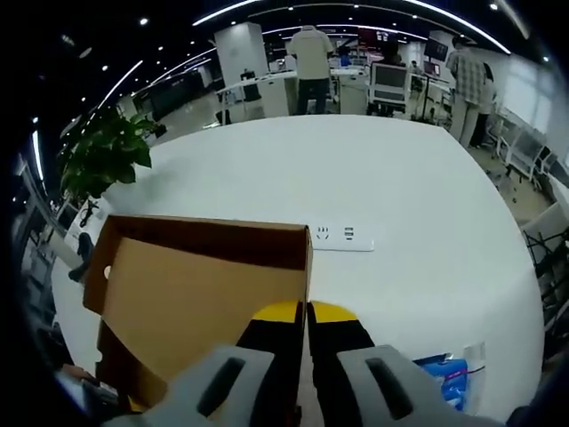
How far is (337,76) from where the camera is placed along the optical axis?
2047mm

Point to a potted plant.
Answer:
[102,160]

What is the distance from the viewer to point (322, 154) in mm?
460

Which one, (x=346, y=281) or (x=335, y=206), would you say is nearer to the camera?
(x=346, y=281)

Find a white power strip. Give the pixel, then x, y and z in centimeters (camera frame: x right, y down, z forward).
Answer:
(342, 238), at (6.8, 3.4, 28.7)

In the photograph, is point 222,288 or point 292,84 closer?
point 222,288

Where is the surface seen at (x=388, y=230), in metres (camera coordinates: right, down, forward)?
(0.149, 0.023, 0.285)

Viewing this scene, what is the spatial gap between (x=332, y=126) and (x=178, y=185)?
0.534 m

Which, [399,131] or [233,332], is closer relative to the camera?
[233,332]

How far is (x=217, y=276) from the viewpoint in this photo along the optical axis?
15.4cm

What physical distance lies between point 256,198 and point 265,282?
252 millimetres

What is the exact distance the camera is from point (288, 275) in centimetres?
14.8

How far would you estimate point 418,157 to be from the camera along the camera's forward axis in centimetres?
42.4

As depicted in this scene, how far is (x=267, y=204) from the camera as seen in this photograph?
0.359m

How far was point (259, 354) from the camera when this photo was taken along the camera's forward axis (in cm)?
5.6

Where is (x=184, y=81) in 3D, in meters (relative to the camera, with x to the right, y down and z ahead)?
(-3.557, -4.209, 3.810)

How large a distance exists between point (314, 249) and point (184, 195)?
373 mm

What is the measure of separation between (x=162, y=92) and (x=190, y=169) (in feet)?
20.062

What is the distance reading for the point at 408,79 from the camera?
4.703 feet
